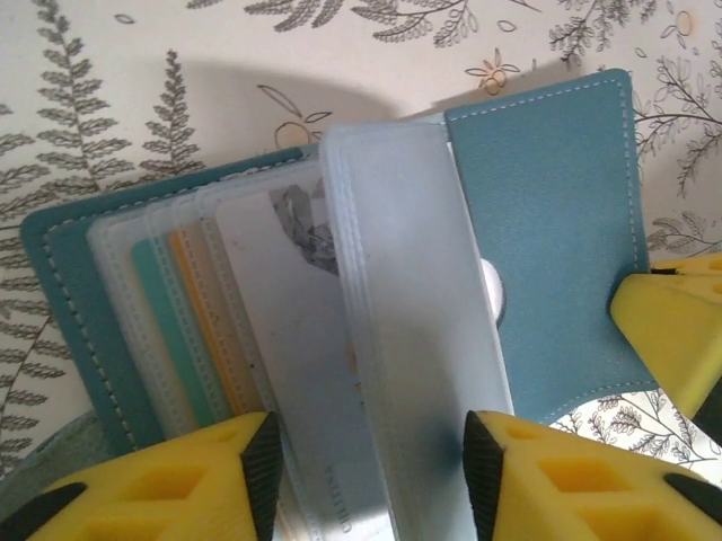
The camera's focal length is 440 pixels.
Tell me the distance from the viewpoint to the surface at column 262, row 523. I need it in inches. 3.1 inches.
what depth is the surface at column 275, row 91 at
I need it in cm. 10.3 centimetres.
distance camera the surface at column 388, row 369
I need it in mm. 85 millimetres.
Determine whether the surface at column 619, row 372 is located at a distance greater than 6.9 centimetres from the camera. Yes.
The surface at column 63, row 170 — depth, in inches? 3.4 inches.
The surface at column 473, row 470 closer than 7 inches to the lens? Yes.
